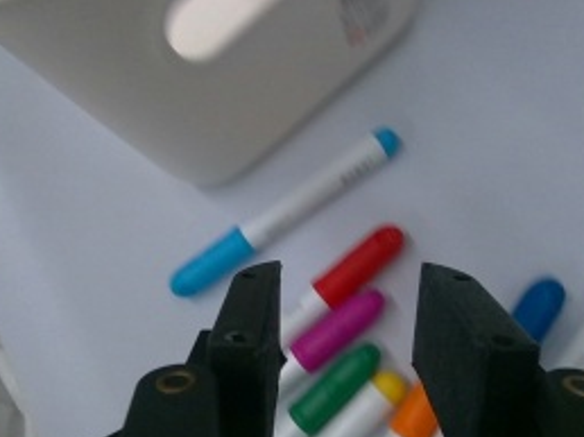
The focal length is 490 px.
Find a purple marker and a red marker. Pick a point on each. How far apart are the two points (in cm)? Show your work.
Purple marker: pixel (320, 345), depth ≈ 22.1 cm
Red marker: pixel (376, 250), depth ≈ 22.7 cm
Offset across the image ≈ 5.0 cm
Depth offset = 22.7 - 22.1 = 0.6 cm
Distance = sqrt(offset across the image^2 + depth offset^2) = sqrt(5.0^2 + 0.6^2) = 5.0 cm
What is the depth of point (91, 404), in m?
0.261
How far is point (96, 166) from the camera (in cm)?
30.6
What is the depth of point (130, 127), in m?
0.204
